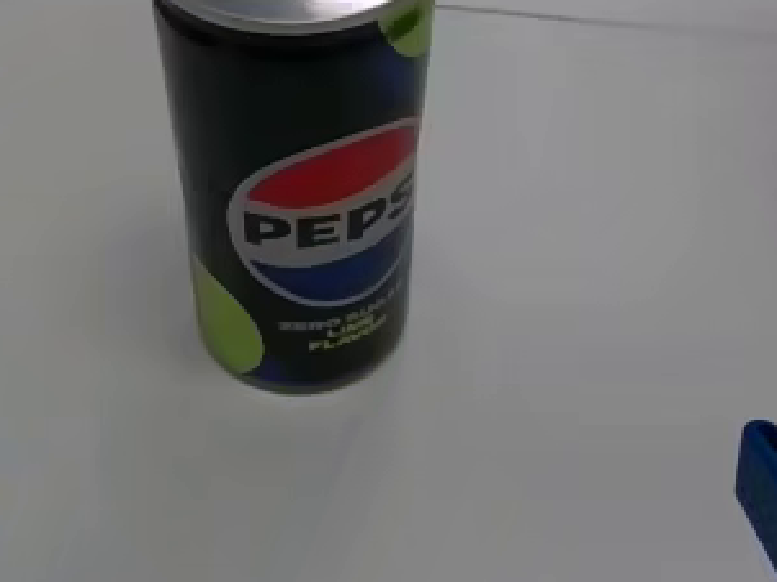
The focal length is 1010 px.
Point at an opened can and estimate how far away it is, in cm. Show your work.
Pixel: (294, 132)
Opposite edges: (173, 135), (418, 135)
Span in the image = 418 - 173 = 245 px
True span: about 4.7 cm
Distance = focal length * true span / span in the image = 1010 * 4.7 / 245 = 19.4 cm
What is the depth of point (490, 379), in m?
0.24
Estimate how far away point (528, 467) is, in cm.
22.4
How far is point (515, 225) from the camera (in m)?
0.28
